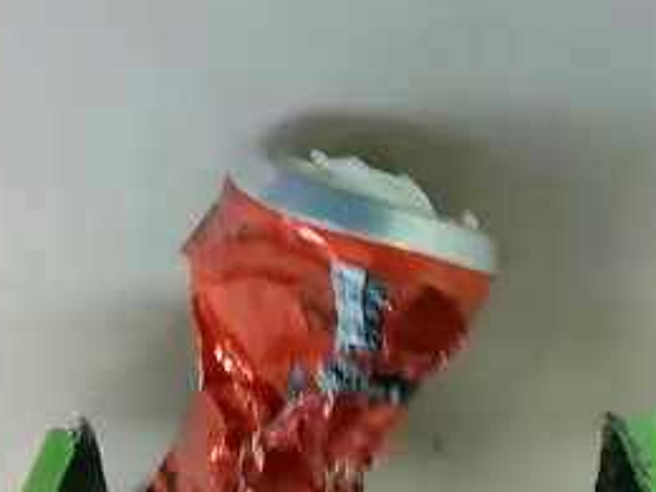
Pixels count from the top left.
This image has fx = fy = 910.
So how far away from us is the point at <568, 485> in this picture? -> Roughly 198 mm from the viewpoint.
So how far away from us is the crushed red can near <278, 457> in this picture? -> Roughly 153 mm from the viewpoint.
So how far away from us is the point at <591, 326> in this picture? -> Roughly 189 mm from the viewpoint.
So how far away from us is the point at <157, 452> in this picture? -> Roughly 205 mm from the viewpoint.
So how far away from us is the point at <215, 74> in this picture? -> Roughly 185 mm from the viewpoint.
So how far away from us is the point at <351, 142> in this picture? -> Roughly 185 mm from the viewpoint.
